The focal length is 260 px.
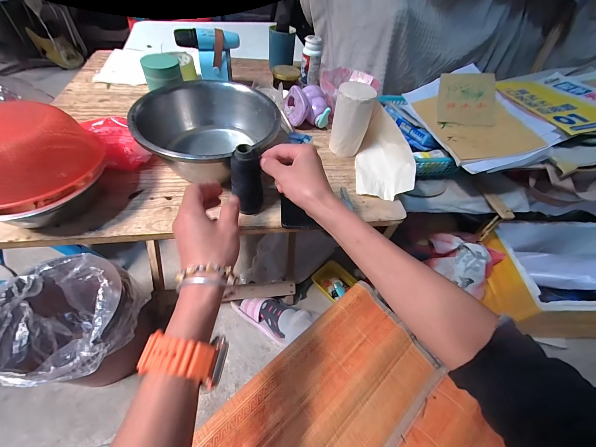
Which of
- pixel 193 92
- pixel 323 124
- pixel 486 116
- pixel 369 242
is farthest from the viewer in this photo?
pixel 486 116

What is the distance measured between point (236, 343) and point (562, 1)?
150.5cm

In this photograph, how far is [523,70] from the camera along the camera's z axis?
1.05 metres

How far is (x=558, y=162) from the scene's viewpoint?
1.851 ft

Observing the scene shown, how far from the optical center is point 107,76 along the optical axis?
2.043ft

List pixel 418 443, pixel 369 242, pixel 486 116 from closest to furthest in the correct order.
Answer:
1. pixel 369 242
2. pixel 418 443
3. pixel 486 116

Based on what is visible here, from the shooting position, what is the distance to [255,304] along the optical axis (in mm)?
793

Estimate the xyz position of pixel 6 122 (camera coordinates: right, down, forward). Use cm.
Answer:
(-35.5, -12.3, 31.9)

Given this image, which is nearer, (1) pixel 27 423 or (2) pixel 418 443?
(2) pixel 418 443

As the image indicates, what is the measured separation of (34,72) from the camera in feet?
5.54

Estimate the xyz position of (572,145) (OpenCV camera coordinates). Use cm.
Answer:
(67.5, -19.1, 64.0)

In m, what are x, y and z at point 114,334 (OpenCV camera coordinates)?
(-0.379, 0.229, 0.540)

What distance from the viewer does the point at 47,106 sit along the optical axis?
344 millimetres

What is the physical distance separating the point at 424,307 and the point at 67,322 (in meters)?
0.84

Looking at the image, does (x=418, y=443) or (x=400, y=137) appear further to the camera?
(x=400, y=137)

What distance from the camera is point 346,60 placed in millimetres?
869

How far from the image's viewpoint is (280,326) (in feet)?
2.33

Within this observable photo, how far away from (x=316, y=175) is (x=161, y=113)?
0.28 metres

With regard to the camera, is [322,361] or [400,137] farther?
[400,137]

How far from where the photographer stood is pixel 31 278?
0.57m

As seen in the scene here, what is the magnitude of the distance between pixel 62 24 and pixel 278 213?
224.3 cm

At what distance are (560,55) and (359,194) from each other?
3.958 feet

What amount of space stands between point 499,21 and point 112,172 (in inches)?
47.93
